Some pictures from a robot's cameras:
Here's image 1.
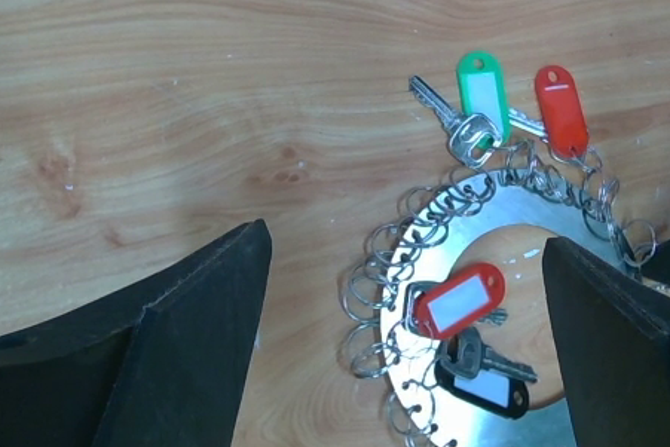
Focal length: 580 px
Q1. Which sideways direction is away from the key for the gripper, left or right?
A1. left

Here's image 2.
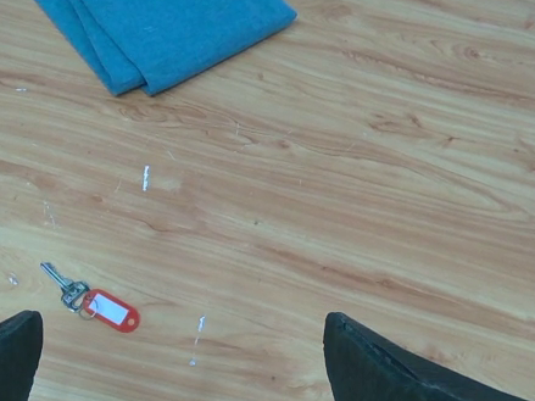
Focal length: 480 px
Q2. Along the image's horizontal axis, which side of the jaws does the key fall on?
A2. left

